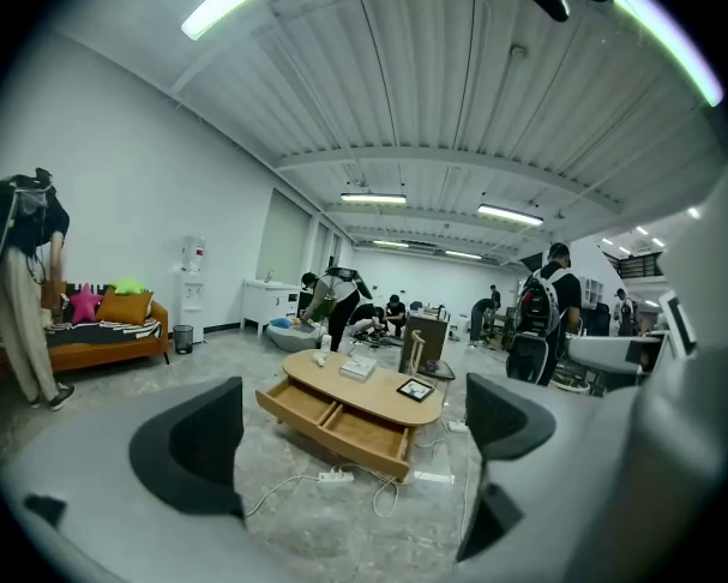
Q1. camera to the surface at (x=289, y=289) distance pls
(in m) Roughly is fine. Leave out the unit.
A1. 3.09

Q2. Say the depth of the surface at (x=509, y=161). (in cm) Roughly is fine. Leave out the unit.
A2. 161

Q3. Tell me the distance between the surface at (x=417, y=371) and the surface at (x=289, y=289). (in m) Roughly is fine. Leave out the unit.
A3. 2.55

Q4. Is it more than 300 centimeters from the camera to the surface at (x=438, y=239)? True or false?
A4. True.

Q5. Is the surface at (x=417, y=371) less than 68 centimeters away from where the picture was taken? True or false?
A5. False.

